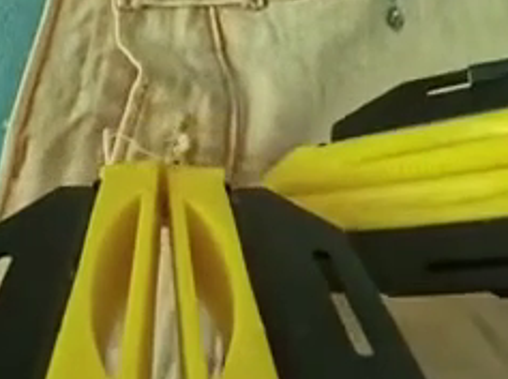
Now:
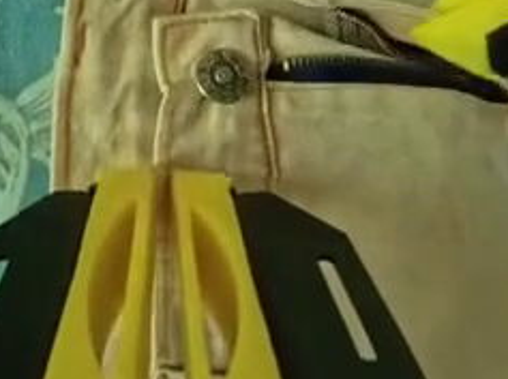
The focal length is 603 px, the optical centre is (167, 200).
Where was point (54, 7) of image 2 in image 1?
[1, 120]
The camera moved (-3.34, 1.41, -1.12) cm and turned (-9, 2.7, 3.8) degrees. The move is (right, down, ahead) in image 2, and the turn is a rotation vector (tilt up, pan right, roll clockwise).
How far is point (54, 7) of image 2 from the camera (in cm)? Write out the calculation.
In image 1: (1, 120)
Lens distortion: too large to triangulate
Depth by eye: about 22.9 cm
